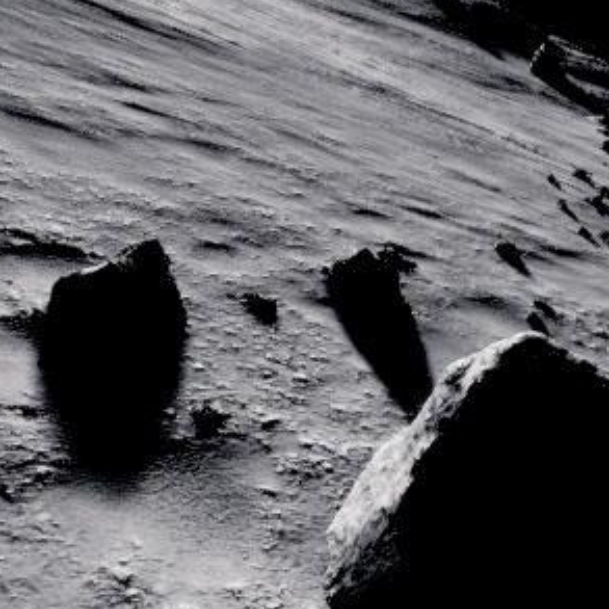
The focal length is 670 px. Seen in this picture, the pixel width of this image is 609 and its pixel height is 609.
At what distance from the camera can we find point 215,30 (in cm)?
1890

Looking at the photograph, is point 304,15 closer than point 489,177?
No

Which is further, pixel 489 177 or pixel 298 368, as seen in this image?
pixel 489 177

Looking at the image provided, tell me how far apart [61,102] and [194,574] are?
6.84 meters

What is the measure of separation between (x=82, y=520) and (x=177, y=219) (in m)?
3.68

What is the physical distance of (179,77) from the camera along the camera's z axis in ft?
38.6

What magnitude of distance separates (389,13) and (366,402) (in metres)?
68.3

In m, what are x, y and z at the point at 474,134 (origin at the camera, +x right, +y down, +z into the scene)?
(4.88, -4.83, 18.36)

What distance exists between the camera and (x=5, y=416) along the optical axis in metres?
3.32

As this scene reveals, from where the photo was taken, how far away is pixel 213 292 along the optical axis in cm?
509

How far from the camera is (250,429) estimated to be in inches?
146

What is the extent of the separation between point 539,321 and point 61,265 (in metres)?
4.17

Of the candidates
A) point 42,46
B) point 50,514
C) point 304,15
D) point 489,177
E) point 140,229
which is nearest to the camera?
point 50,514

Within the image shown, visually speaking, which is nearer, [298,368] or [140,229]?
[298,368]

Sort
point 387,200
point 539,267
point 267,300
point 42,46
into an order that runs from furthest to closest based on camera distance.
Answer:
1. point 42,46
2. point 387,200
3. point 539,267
4. point 267,300

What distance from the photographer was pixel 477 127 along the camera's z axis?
65.3 ft

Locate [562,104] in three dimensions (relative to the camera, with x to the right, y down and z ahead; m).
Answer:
(19.69, -15.27, 48.16)

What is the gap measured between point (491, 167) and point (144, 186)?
9.44 m

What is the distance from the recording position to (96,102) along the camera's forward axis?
8.76 m

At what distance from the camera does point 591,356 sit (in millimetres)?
6080

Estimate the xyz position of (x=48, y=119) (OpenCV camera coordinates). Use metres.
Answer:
(-2.52, -1.89, 7.61)

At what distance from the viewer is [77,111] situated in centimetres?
820

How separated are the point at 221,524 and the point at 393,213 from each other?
19.9 ft
